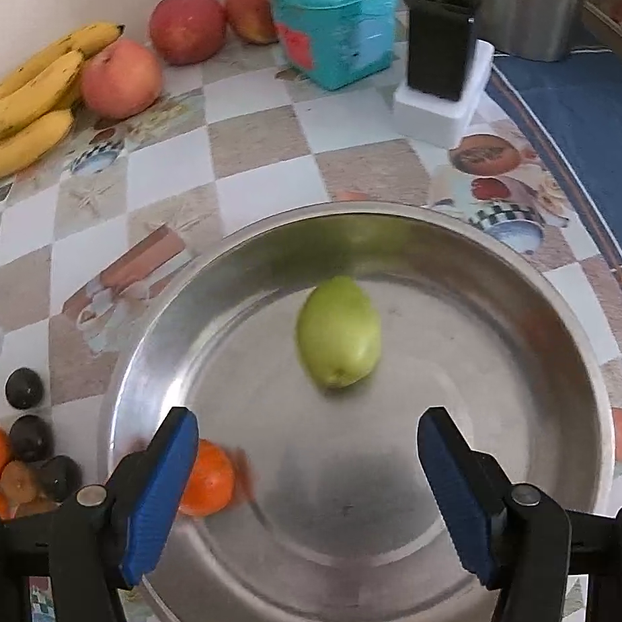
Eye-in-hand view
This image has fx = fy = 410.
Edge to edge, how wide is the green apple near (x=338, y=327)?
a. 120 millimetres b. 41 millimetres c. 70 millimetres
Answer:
b.
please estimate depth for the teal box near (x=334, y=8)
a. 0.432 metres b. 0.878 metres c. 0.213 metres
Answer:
c.
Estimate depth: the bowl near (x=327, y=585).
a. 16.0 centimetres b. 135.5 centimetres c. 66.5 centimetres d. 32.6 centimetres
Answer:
a.
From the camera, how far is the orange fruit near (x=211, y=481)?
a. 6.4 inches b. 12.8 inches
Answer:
a.
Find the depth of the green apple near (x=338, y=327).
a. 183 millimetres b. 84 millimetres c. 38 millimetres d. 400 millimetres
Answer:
a.
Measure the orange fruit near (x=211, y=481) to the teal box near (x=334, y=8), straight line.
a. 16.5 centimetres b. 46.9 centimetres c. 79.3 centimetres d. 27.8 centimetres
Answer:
d.
